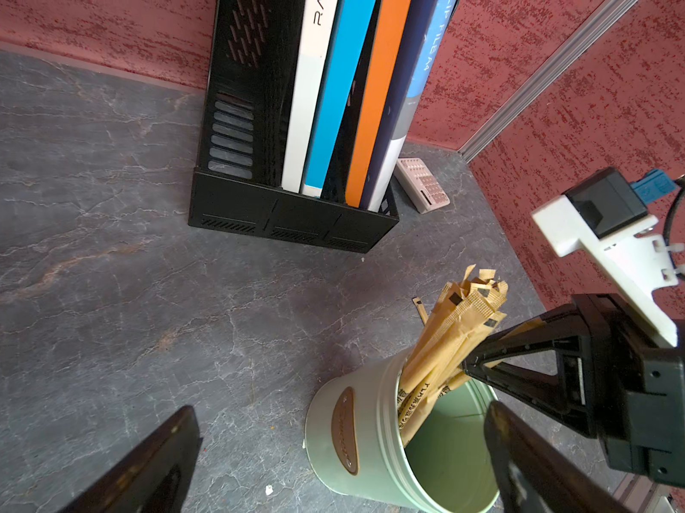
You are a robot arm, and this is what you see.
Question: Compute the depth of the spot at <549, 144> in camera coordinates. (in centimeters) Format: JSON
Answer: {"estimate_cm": 68.3}

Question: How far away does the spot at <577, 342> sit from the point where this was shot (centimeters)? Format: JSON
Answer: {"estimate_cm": 17.2}

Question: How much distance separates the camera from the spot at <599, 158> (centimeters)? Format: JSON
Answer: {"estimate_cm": 60.8}

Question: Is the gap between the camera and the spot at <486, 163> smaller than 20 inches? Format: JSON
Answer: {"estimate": false}

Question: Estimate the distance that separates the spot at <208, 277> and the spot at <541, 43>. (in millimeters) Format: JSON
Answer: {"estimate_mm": 774}

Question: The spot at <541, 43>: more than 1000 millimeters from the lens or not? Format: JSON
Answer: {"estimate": false}

